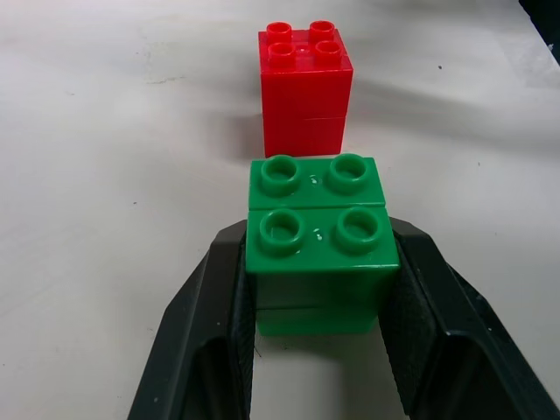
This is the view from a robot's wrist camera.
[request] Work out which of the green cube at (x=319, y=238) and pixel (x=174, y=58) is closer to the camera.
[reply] green cube at (x=319, y=238)
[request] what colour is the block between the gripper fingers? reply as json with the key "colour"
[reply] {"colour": "green"}
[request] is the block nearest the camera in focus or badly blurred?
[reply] mostly in focus
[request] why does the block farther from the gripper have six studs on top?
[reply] it actually has four studs on top, not six.
